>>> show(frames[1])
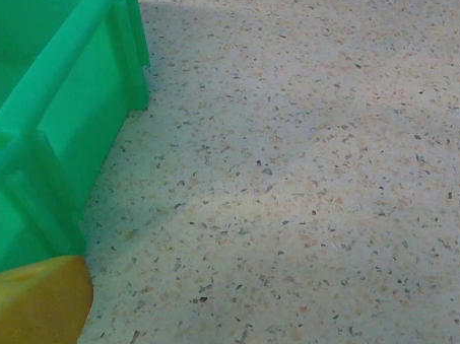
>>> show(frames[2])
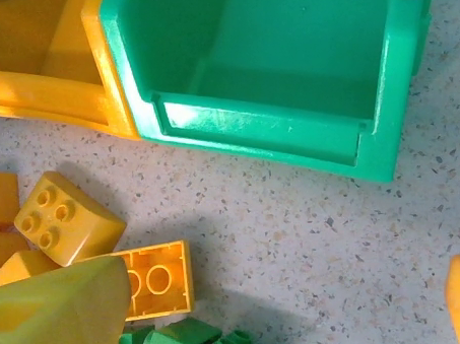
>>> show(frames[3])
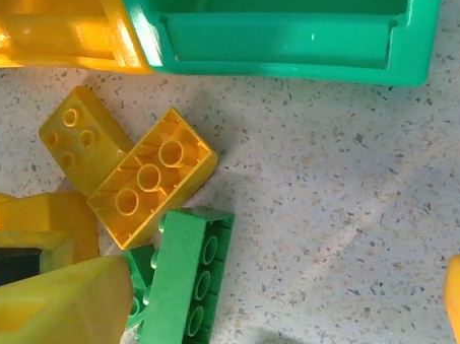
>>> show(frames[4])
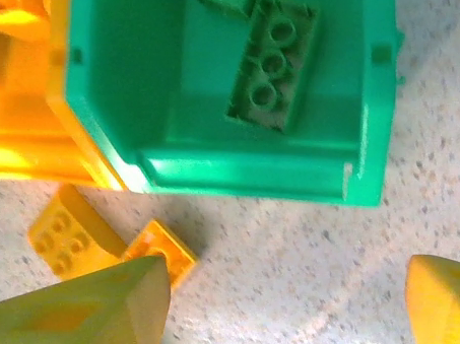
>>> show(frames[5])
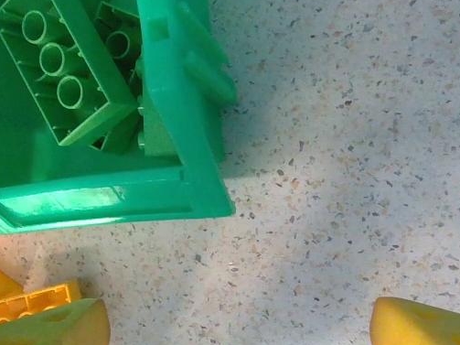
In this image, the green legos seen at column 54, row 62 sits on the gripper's left.
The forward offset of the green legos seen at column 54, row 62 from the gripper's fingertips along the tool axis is 87 mm.
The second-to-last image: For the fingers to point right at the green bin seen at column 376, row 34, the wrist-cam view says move up.
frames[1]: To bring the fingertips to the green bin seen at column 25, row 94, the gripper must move 80 mm to the left, 28 mm up and 45 mm forward.
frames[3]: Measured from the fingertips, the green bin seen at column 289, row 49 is 94 mm away.
